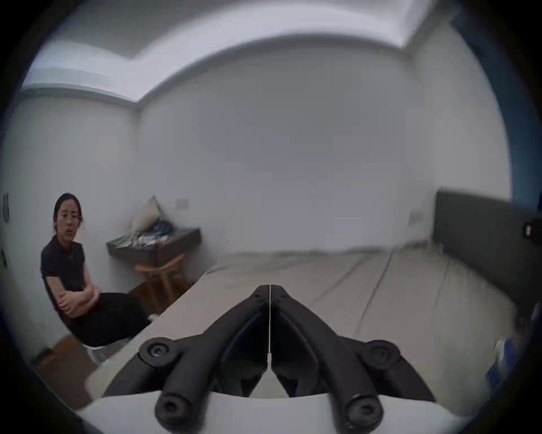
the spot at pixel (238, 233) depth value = 138 cm.
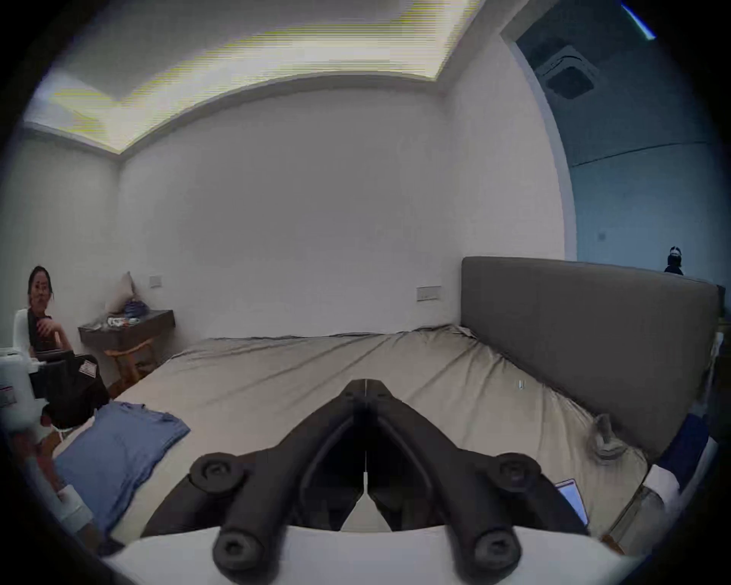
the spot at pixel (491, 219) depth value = 116 cm.
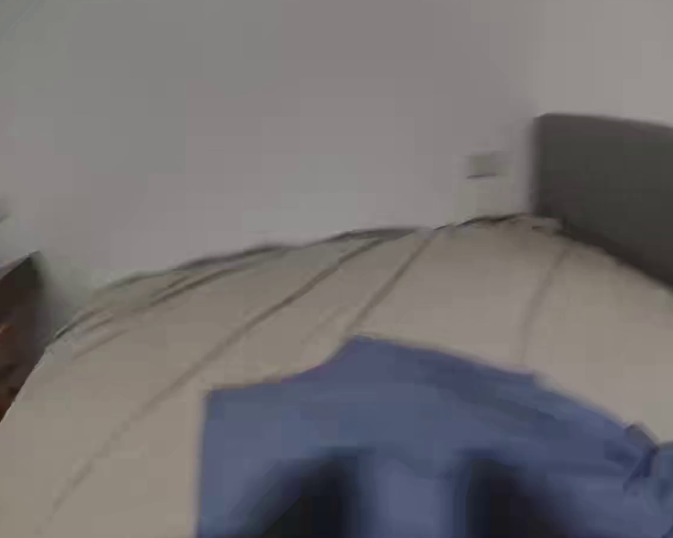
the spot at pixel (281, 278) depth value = 105 cm.
